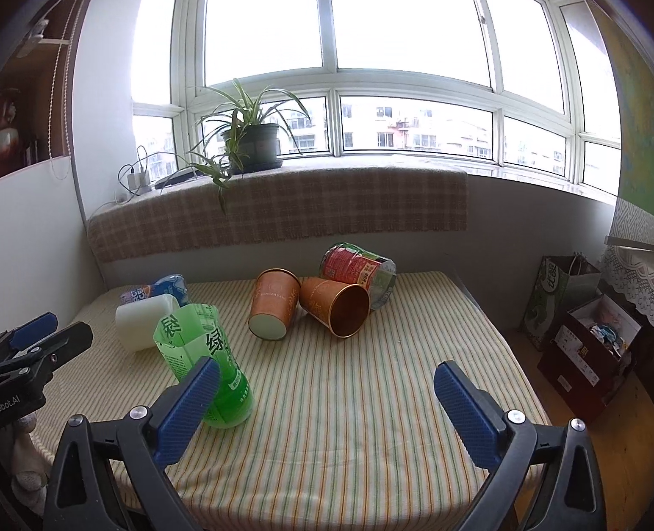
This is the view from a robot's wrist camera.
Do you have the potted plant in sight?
Yes.
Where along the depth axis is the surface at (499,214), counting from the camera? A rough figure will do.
The surface at (499,214) sits about 20 inches away.
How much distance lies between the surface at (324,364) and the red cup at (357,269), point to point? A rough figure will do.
Close to 6 inches.
